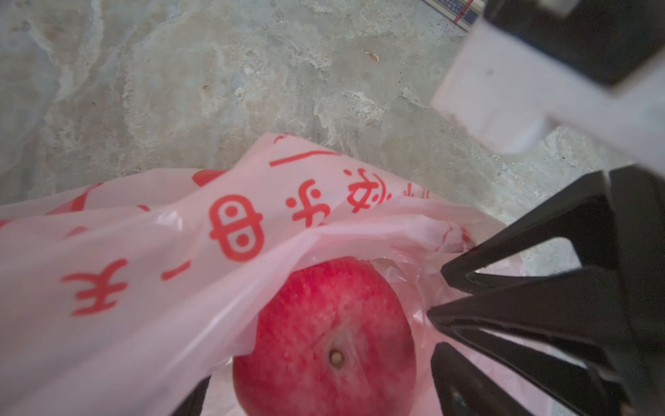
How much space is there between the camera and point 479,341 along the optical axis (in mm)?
105

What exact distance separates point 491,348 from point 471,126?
0.307ft

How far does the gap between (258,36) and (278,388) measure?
18.4 cm

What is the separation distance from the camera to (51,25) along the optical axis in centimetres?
13.1

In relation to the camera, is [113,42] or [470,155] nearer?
[113,42]

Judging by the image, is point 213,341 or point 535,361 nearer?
point 213,341

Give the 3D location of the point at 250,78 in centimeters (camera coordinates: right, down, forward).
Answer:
(-4.7, -8.2, 14.8)

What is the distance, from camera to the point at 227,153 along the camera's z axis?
13.9cm

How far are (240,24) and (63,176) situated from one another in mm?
132

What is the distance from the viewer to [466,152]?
0.563 ft

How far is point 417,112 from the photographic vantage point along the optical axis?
0.168 meters

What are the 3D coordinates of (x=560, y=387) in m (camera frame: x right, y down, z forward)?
(0.093, 0.062, 0.091)

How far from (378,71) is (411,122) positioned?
1.65 inches

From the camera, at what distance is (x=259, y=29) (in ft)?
0.503

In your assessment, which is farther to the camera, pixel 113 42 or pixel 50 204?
pixel 113 42

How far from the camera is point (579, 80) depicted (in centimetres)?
4.9

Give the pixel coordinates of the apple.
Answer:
[324,342]

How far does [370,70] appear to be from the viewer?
16.5 cm
